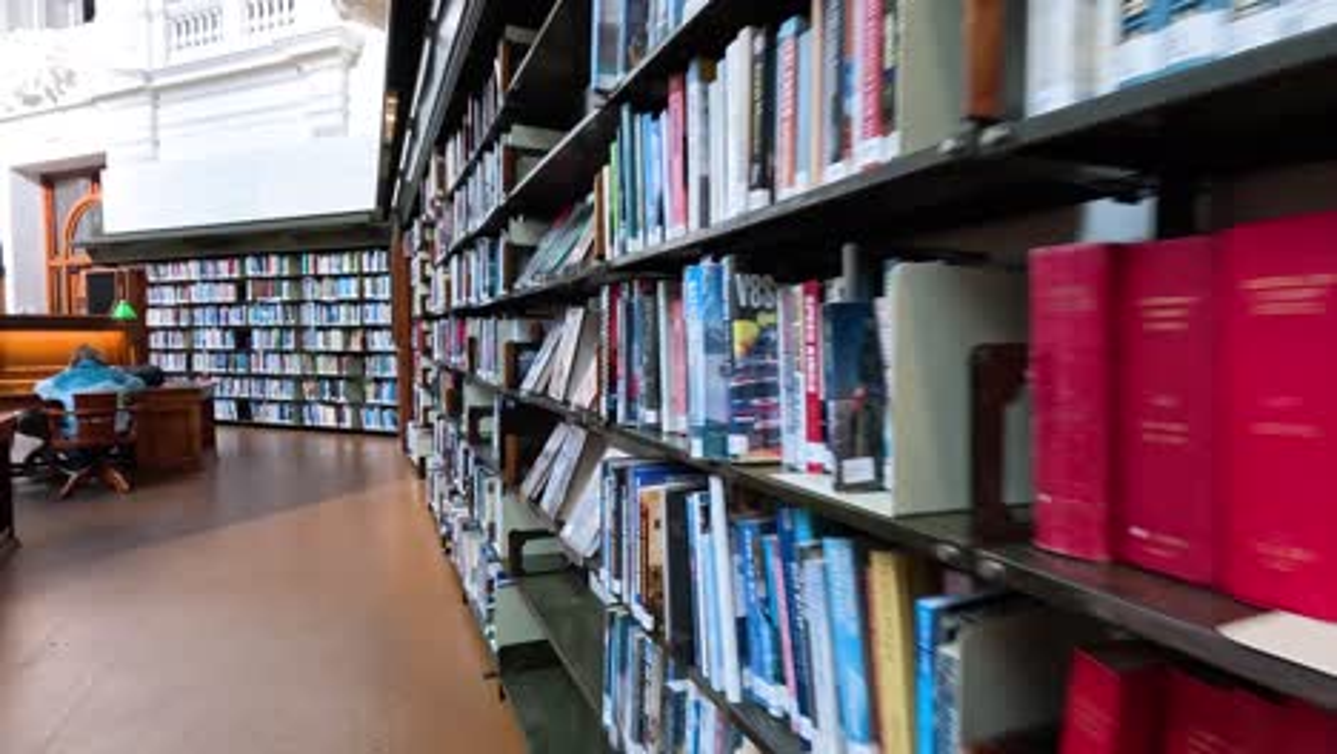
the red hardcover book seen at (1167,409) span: 0.27 meters.
